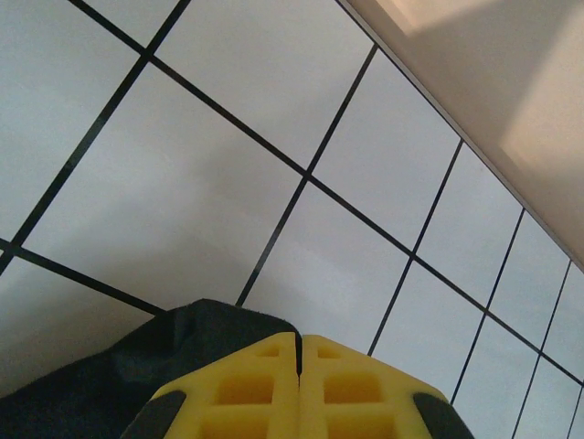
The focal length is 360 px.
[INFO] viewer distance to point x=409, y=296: 24.9 cm
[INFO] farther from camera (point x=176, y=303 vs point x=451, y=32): point x=451, y=32
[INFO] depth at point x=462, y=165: 27.1 cm
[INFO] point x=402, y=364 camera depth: 24.9 cm
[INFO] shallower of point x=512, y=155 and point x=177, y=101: point x=177, y=101
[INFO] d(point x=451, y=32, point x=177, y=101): 16.6 cm
